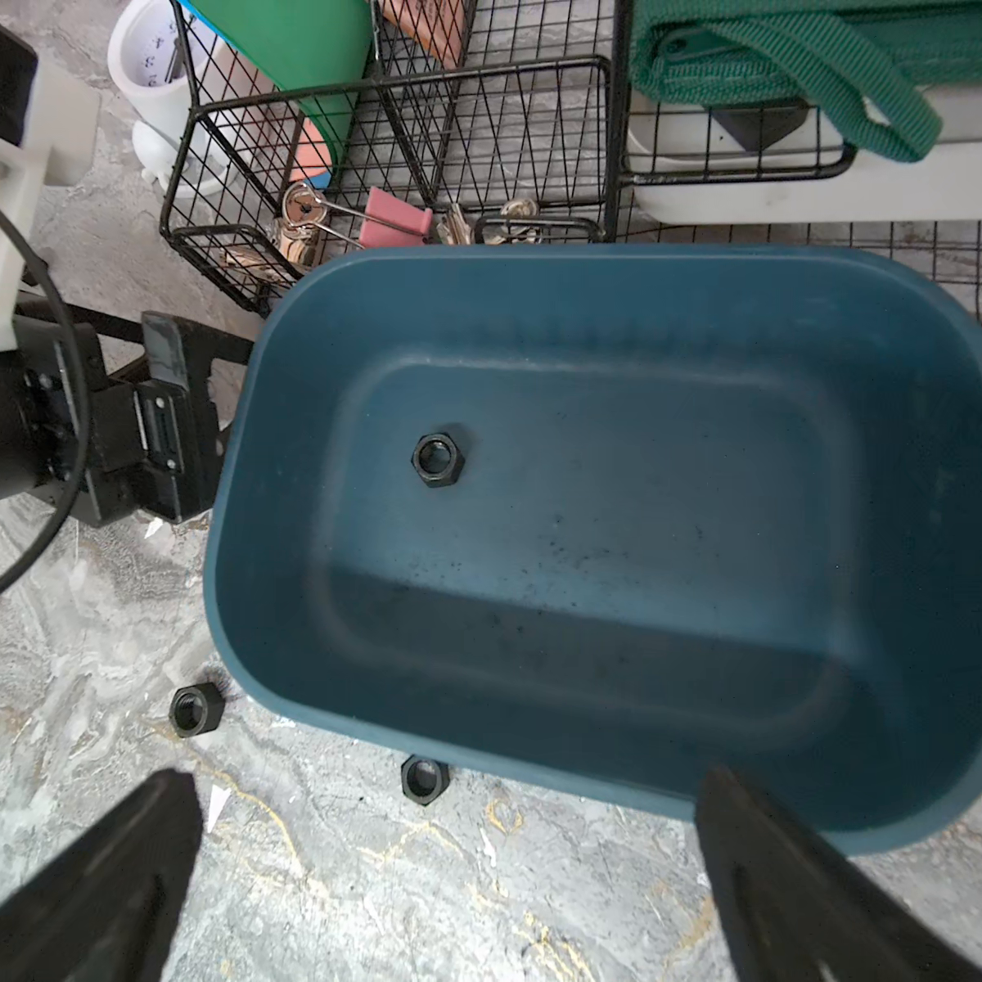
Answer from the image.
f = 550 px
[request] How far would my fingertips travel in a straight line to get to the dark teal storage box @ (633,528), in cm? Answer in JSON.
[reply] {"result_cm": 16.1}
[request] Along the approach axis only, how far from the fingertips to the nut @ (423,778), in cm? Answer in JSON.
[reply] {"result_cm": 9.3}
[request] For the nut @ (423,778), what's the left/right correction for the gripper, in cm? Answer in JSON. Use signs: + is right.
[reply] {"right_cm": -1.4}
